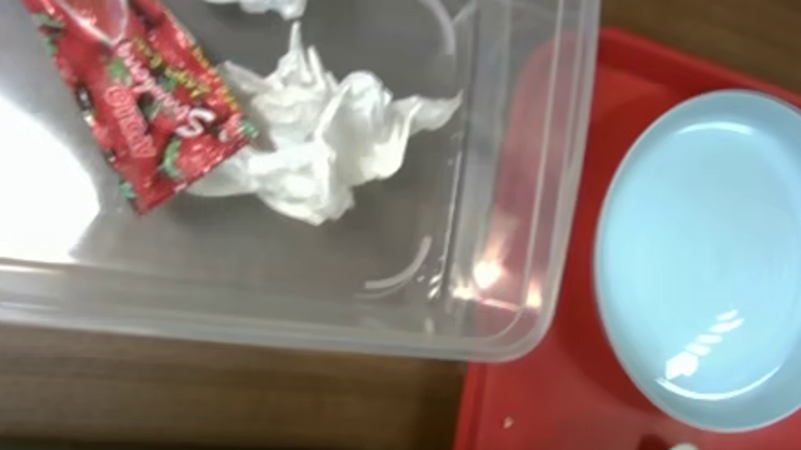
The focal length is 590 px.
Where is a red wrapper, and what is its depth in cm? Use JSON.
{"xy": [159, 104], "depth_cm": 22.2}
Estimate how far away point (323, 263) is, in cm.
27.0
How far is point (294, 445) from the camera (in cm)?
27.2
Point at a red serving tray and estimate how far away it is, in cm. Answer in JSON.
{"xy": [563, 430], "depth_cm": 31.1}
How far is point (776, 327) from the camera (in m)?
0.352
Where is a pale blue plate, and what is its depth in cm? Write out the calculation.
Location: (732, 228)
Edges: (732, 92), (732, 430)
Size in pixels = 430 - 92 = 338 px
True size ≈ 18.8 cm
Distance = focal length × true size / size in pixels = 590 × 18.8 / 338 = 32.8 cm
